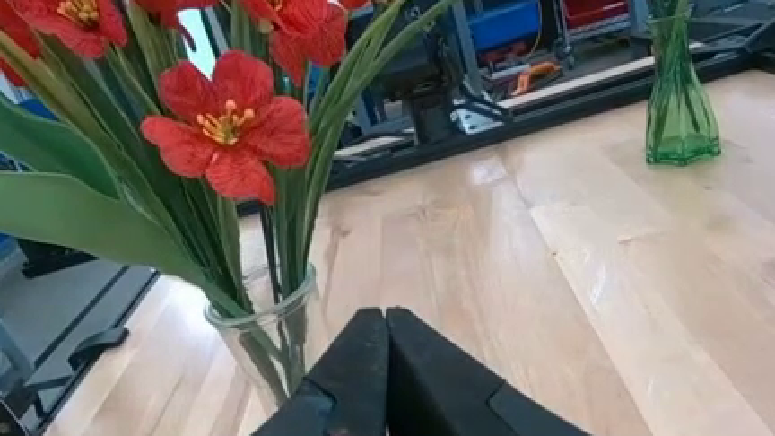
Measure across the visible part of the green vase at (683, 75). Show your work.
Actual span ≈ 12.4 cm
Endpoints: (683, 17), (683, 164)
Span in the image = 164 - 17 = 147 px
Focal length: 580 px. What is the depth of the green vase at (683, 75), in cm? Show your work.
Depth = focal length · actual span / span in the image = 580 · 12.4 / 147 = 48.9 cm
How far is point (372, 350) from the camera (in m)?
0.084
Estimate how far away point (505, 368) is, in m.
0.351
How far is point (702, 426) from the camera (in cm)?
27.0
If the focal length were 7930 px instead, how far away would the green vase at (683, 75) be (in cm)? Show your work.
Depth = focal length · actual span / span in the image = 7930 · 12.4 / 147 = 668.9 cm
